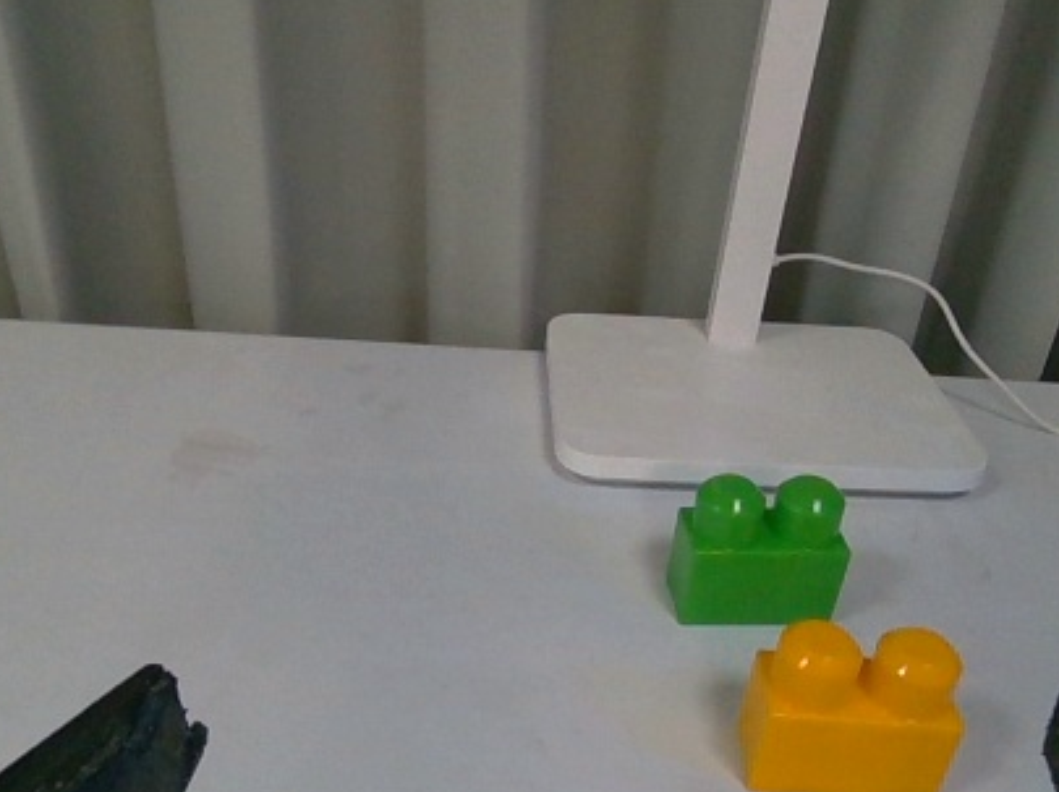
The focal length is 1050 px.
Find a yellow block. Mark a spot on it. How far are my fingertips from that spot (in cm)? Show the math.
Where the fingertips would meet: pixel (615, 701), depth ≈ 10.2 cm
Yellow block: pixel (838, 720), depth ≈ 32.9 cm
Ahead = object depth − fingertip depth = 32.9 − 10.2 = 22.7 cm
Right of the fingertips ≈ 9.4 cm
Down from the fingertips ≈ 4.7 cm
Straight-line distance = √(ahead² + right² + down²) = √(22.7² + 9.4² + 4.7²) = 25.0 cm
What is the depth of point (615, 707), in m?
0.38
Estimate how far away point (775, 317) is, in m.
0.68
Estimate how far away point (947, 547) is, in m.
0.48
